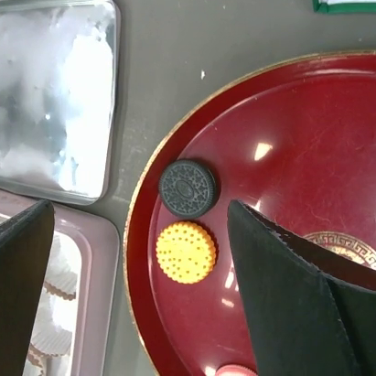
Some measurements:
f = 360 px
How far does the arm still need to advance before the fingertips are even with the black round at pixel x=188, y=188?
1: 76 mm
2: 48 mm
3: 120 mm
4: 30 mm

1: 76 mm

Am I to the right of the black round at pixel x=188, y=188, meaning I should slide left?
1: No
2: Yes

1: No

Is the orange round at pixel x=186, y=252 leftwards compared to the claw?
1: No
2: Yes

1: No

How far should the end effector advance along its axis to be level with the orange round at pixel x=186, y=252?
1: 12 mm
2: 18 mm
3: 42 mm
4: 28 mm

3: 42 mm

